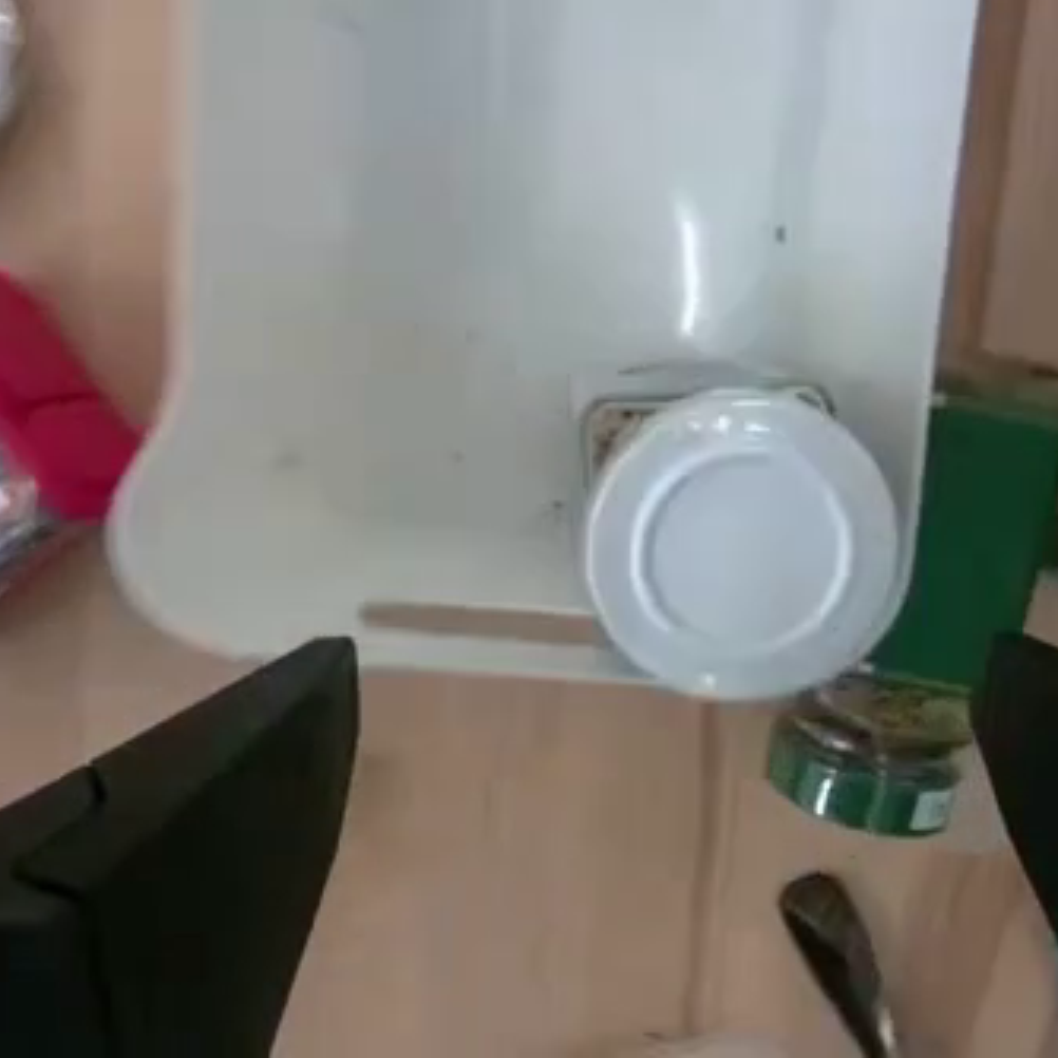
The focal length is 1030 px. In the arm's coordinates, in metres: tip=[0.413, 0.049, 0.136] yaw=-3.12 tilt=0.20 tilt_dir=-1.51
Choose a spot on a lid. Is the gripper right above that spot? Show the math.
Lid: pixel (739, 533)
Where the gripper would land: (650, 595)
Error right in the picture ≈ 0.013 m
Error up in the picture ≈ 0.009 m
Picture right, in the arm's axes = (cos(yaw), sin(yaw)) = (cos(-3.12), sin(-3.12)) = (-1.000, -0.022)
Picture up, in the arm's axes = (-sin(yaw), cos(yaw)) = (0.022, -1.000)
Move = error right · picture right + error up · picture up = 0.013 · (-1.000, -0.022) + 0.009 · (0.022, -1.000) = (-0.013, -0.009) m
New position = tip + move = (0.413, 0.049) + (-0.013, -0.009) = (0.400, 0.040) m
Distance to move = √((-0.013)² + (-0.009)²) = 0.016 m
Lined up (within 0.02 m)? 0.016 < 0.02, so yes
